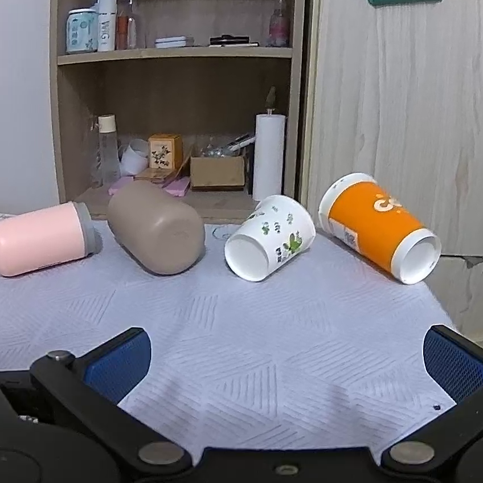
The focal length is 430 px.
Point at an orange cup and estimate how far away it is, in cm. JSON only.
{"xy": [358, 211], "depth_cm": 46.2}
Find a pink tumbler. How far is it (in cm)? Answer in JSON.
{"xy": [48, 237], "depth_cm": 38.4}
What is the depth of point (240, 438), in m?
0.237
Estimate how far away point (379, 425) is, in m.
0.252
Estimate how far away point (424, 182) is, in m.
0.739
